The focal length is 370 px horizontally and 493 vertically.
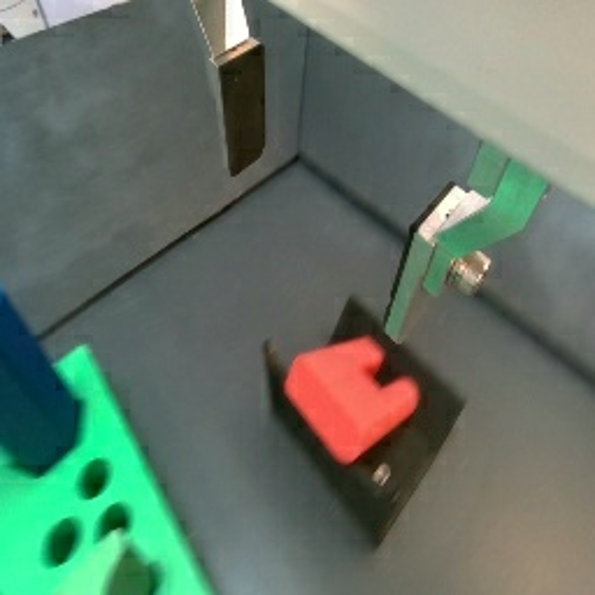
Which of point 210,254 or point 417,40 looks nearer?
point 417,40

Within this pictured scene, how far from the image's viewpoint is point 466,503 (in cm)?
28.0

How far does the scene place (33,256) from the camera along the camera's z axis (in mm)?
370

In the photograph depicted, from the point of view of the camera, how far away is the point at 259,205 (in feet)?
1.571

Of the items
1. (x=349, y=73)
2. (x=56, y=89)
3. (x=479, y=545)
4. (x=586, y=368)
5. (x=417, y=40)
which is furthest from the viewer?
(x=349, y=73)

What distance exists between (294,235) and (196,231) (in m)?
0.123

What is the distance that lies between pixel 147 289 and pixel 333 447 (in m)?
0.269

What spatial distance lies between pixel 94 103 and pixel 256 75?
33.0cm

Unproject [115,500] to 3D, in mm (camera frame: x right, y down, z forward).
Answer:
(-117, 101, 241)

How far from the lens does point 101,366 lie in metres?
0.358

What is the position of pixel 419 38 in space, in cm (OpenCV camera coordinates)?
(2.4, -3.6, 6.7)

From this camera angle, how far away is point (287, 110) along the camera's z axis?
51.1 centimetres

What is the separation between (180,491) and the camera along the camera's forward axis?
293mm

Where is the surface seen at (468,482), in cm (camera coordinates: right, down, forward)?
(14.2, 10.9, 28.8)

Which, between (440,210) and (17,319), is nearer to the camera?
(440,210)

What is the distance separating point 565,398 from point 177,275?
39.7 cm

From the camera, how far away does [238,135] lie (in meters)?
0.158

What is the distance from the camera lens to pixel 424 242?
106 mm

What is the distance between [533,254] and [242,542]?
1.093ft

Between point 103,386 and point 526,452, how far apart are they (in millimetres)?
347

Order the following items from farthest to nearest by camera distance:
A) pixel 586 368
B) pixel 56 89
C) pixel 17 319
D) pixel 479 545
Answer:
pixel 56 89, pixel 586 368, pixel 479 545, pixel 17 319

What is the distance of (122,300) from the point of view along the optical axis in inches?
15.80
